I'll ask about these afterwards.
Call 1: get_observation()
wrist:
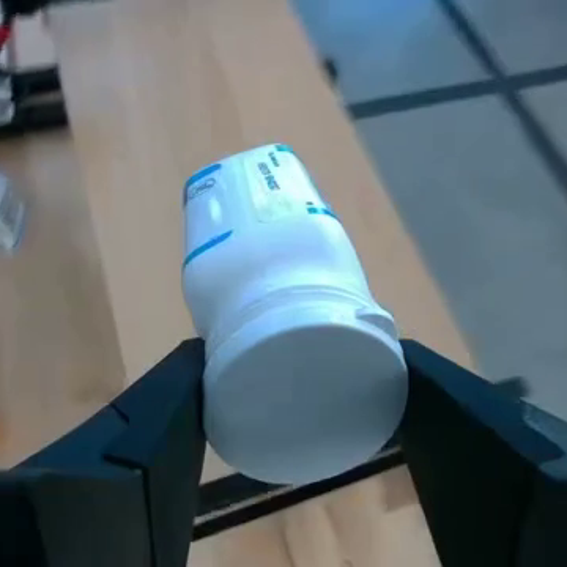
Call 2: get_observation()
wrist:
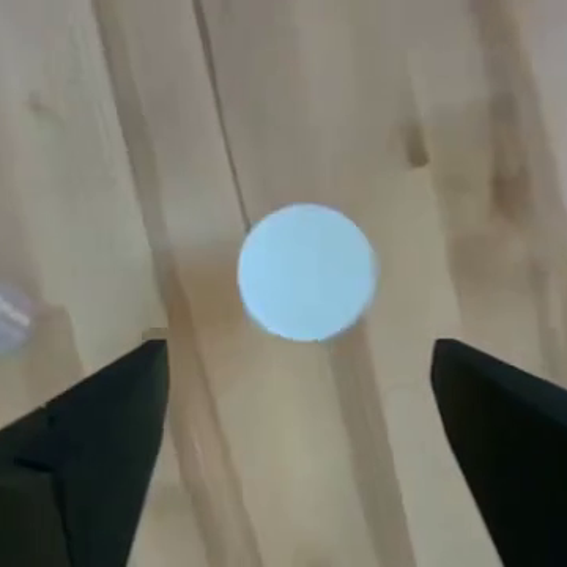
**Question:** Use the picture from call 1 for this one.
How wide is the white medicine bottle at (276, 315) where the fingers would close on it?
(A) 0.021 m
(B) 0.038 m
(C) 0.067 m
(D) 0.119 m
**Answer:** B

